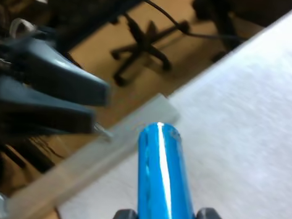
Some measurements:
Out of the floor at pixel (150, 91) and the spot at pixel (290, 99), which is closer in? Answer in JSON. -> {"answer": "spot at pixel (290, 99)"}
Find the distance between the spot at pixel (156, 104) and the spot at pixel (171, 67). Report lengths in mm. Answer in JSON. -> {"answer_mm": 1650}
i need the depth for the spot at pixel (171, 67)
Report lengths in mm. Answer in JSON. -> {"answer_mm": 2307}
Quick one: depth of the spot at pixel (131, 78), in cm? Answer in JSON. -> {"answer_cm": 248.2}
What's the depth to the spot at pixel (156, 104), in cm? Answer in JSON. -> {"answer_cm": 68.2}
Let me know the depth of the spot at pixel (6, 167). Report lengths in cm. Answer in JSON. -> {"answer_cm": 230.9}
